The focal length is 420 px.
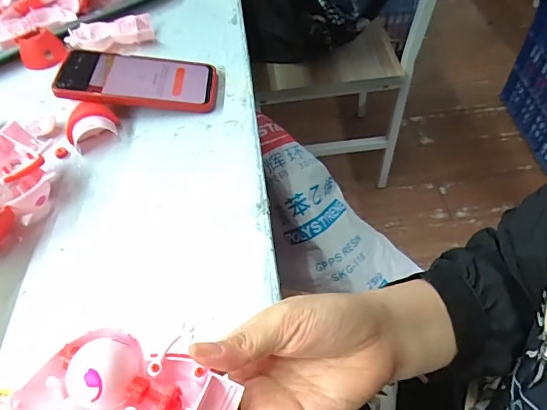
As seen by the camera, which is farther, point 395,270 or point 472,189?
point 472,189

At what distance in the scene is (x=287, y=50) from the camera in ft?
3.228

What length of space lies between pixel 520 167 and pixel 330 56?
73.3cm

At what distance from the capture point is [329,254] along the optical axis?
81.7 centimetres

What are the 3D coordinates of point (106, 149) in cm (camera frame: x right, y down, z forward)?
(-17.3, -5.8, 43.1)

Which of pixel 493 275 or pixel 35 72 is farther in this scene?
pixel 35 72

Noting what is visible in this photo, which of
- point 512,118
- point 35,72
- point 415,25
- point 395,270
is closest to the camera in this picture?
point 35,72

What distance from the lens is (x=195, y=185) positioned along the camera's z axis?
40.7 cm

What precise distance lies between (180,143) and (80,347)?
251 millimetres

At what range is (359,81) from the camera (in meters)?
0.925

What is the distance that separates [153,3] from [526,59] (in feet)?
3.646

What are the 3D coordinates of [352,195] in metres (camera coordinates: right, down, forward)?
(0.232, -0.028, 1.219)

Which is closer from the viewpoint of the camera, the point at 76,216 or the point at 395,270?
the point at 76,216

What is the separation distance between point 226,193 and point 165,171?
0.228 feet

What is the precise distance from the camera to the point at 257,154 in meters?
0.408

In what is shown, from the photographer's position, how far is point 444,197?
1234 millimetres

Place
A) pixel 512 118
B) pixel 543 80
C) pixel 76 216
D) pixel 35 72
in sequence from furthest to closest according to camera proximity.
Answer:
pixel 512 118 → pixel 543 80 → pixel 35 72 → pixel 76 216

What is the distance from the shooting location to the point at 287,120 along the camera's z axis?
142.2 centimetres

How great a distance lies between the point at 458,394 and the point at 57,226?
16.05 inches

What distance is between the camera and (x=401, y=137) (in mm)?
1363

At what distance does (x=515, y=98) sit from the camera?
1.338m

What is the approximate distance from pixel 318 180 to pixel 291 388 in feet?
2.130

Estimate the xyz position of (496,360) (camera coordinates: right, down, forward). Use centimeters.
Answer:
(16.4, 11.4, 30.6)
